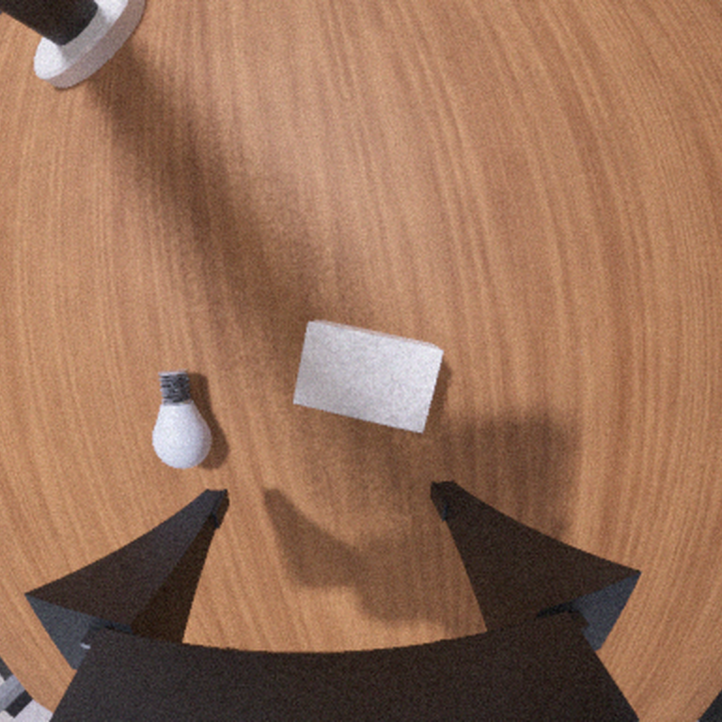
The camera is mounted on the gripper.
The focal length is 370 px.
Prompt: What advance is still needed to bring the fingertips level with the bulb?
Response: 1.8 cm.

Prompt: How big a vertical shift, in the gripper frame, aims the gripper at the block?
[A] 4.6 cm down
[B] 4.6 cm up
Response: B

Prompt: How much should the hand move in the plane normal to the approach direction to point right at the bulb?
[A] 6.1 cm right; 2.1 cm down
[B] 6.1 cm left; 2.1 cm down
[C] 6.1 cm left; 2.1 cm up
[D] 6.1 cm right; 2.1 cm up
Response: C

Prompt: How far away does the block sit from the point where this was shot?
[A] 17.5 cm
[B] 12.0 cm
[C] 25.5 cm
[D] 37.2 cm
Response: B

